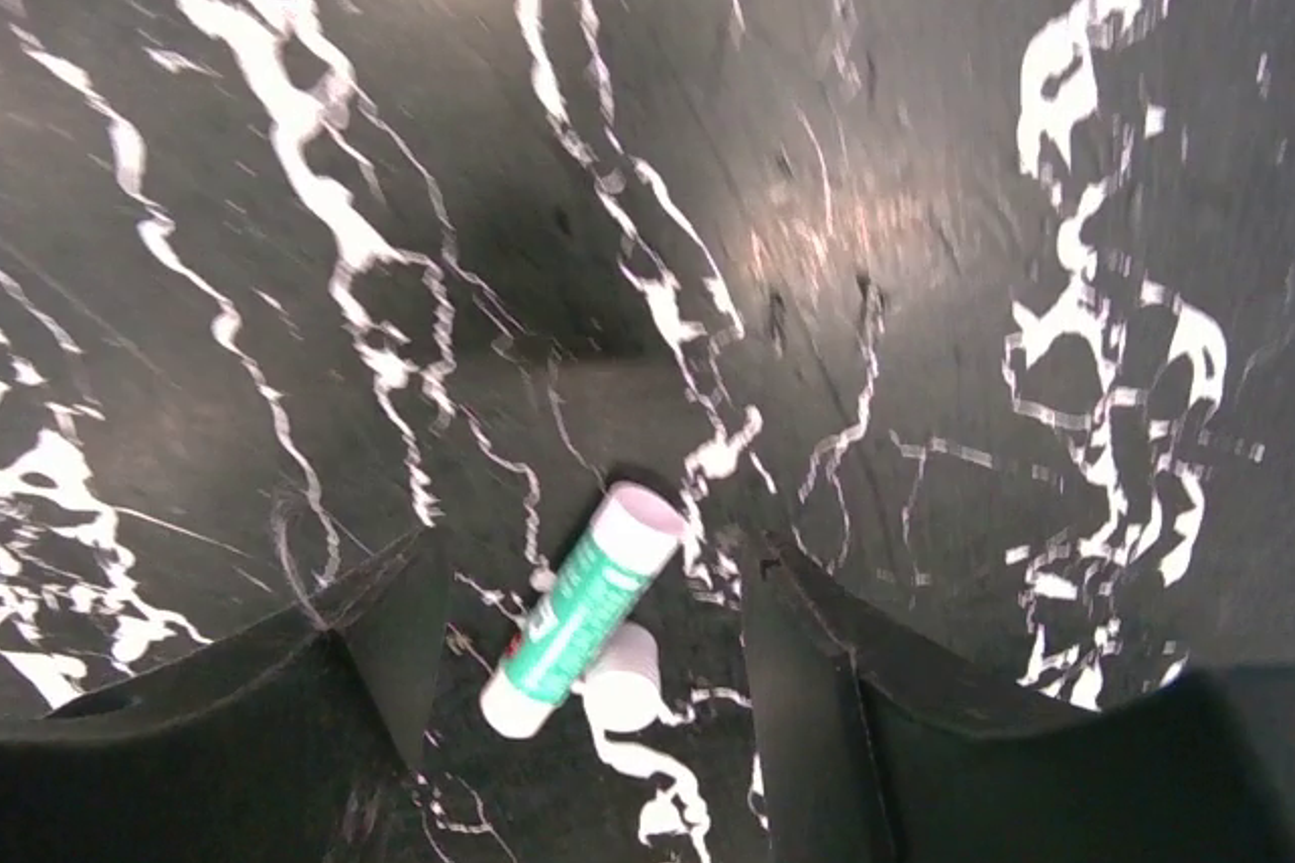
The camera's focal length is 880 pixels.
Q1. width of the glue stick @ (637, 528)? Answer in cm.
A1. 1.8

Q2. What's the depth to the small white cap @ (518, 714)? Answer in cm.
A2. 22.8

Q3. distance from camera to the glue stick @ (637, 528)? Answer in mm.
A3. 207

